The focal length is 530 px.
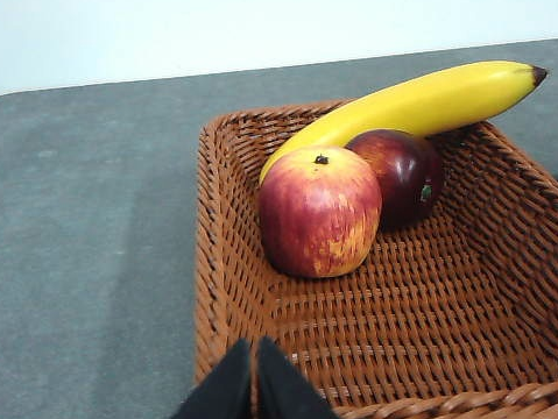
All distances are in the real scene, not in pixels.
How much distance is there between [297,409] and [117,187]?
14.99 inches

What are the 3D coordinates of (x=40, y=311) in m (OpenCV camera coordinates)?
(-0.143, 0.061, 0.309)

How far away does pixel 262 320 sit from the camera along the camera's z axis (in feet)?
0.888

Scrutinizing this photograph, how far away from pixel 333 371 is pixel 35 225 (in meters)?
0.260

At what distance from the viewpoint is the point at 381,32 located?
703mm

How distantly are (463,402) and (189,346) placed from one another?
0.494ft

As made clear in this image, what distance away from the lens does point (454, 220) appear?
359 mm

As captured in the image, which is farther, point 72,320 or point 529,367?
point 72,320

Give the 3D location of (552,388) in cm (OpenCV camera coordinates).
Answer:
(9.2, 6.0, 18.1)

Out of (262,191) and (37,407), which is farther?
(262,191)

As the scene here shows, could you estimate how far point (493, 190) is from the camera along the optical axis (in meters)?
0.329

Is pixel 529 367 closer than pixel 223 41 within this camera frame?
Yes

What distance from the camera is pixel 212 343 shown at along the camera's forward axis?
202 millimetres

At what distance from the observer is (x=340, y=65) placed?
69.6 cm

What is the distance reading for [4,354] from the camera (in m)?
0.281

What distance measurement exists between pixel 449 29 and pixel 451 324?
545mm

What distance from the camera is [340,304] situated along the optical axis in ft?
0.967

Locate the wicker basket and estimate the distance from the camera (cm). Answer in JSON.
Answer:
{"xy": [525, 296], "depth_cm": 28.4}
